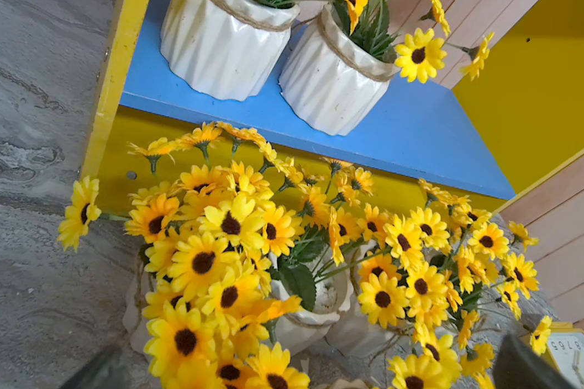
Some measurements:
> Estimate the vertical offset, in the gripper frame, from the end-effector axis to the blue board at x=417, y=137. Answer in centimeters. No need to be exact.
down 10
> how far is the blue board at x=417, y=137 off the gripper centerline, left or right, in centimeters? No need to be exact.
right 13
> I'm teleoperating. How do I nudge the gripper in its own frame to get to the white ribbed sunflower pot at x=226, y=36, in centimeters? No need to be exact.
left 6, up 3, forward 20
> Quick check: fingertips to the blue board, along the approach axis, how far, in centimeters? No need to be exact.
33
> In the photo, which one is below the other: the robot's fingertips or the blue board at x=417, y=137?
the robot's fingertips
